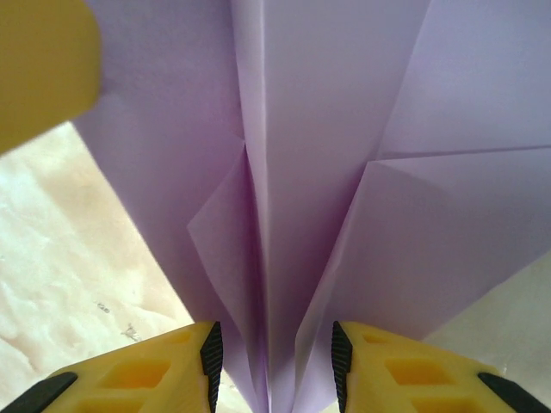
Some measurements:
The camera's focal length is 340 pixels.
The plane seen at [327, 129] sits 7.6 centimeters from the camera.
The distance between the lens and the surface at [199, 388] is 7.3 centimeters.
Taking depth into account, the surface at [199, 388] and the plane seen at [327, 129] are 6.4 centimeters apart.
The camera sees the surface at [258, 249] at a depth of 8.9 centimeters.
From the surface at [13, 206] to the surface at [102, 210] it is 4.3 centimeters.
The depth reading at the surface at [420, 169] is 7.9 centimeters.
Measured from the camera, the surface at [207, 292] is 9.0 centimeters away.
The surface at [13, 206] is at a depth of 13.1 centimeters.
